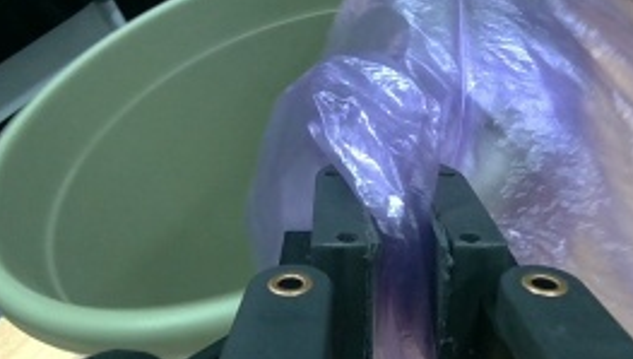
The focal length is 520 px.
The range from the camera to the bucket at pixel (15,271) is 6.3 in.
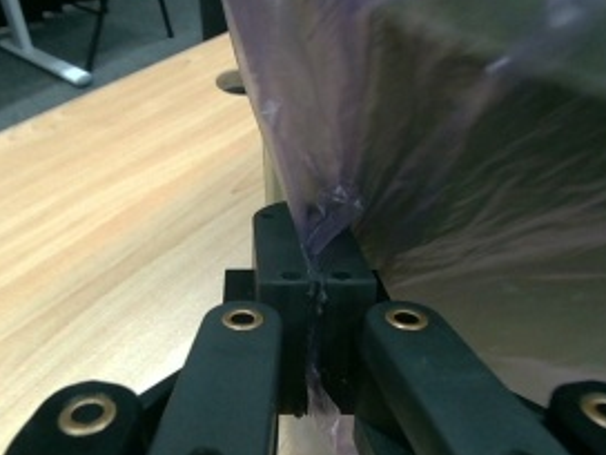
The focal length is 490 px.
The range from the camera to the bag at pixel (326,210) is 4.5 in.
